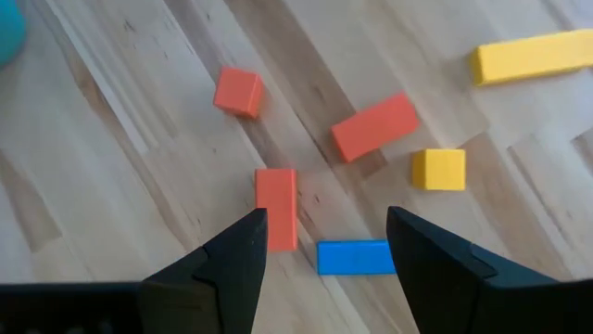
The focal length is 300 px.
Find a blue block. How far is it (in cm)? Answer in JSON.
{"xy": [357, 258], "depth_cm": 23.6}
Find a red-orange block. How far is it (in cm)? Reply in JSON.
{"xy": [276, 209], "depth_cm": 22.4}
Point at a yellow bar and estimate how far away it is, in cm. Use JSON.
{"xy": [536, 56], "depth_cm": 23.4}
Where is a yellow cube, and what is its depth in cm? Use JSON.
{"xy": [438, 169], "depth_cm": 22.0}
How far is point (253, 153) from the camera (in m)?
0.255
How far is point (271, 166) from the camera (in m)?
0.254
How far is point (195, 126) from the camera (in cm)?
25.7
